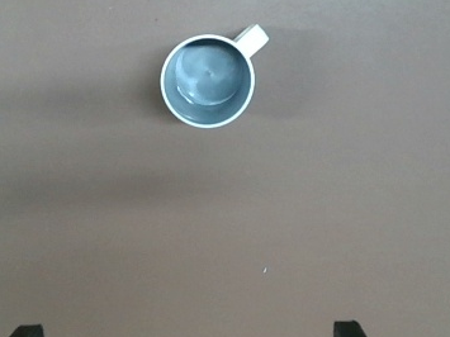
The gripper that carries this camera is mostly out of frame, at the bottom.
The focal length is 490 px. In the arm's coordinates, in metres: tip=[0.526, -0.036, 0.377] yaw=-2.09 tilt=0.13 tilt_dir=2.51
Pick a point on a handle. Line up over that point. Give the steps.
Handle: at (252, 38)
Going straight down, the gripper lands at: (214, 120)
Error right in the picture ≈ 0.040 m
Error up in the picture ≈ 0.086 m
Picture right, in the arm's axes = (cos(yaw), sin(yaw)) = (cos(-2.09), sin(-2.09)) = (-0.496, -0.868)
Picture up, in the arm's axes = (-sin(yaw), cos(yaw)) = (0.868, -0.496)
Move = error right × picture right + error up × picture up = 0.040 × (-0.496, -0.868) + 0.086 × (0.868, -0.496) = (0.055, -0.077) m
Goal = tip + move = (0.526, -0.036) + (0.055, -0.077) = (0.581, -0.113) m
Distance to move = √(0.055² + (-0.077)²) = 0.095 m
Lined up to begin with (within 0.02 m)? 0.095 ≥ 0.02, so no
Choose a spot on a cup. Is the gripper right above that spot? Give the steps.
Cup: at (208, 72)
Going straight down, the gripper lands at: (214, 120)
Error right in the picture ≈ -0.005 m
Error up in the picture ≈ 0.053 m
Picture right, in the arm's axes = (cos(yaw), sin(yaw)) = (cos(-2.09), sin(-2.09)) = (-0.496, -0.868)
Picture up, in the arm's axes = (-sin(yaw), cos(yaw)) = (0.868, -0.496)
Move = error right × picture right + error up × picture up = -0.005 × (-0.496, -0.868) + 0.053 × (0.868, -0.496) = (0.048, -0.022) m
Goal = tip + move = (0.526, -0.036) + (0.048, -0.022) = (0.574, -0.058) m
Distance to move = √(0.048² + (-0.022)²) = 0.053 m
Lined up (within 0.02 m)? 0.053 ≥ 0.02, so no
